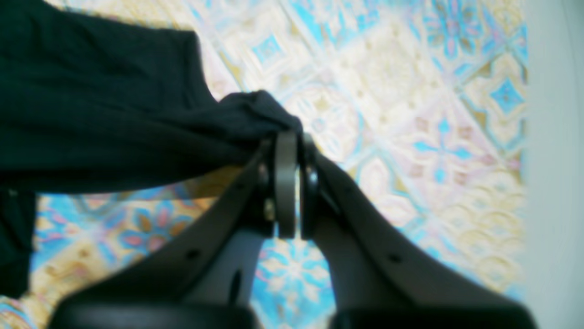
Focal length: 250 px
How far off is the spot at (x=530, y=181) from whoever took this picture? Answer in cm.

About 24.6 cm from the camera.

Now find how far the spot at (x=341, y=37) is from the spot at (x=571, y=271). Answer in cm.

Estimated: 32.0 cm.

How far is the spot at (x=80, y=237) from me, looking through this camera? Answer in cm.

Looks like 21.9 cm.

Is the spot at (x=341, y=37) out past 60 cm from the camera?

no

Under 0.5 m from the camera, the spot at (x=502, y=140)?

yes

